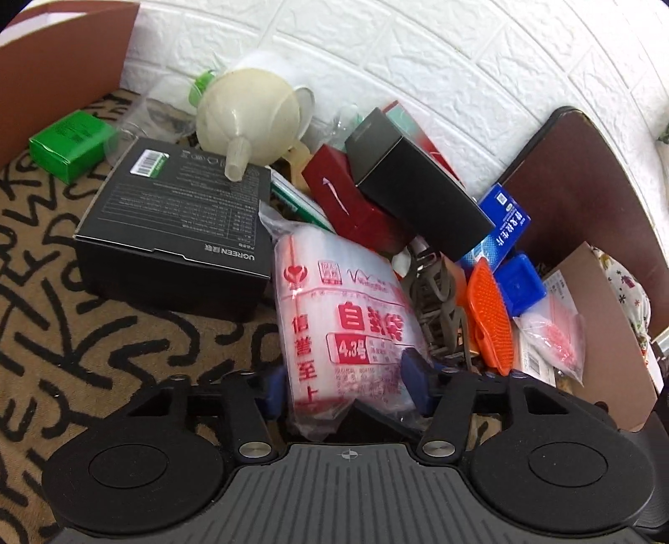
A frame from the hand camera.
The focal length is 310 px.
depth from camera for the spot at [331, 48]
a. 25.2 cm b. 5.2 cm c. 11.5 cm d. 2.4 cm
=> a.
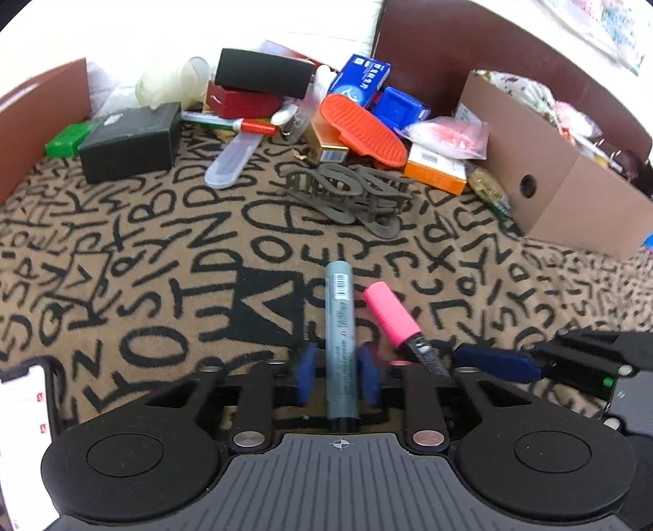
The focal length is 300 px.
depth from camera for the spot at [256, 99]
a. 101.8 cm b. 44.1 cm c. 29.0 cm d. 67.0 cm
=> c.
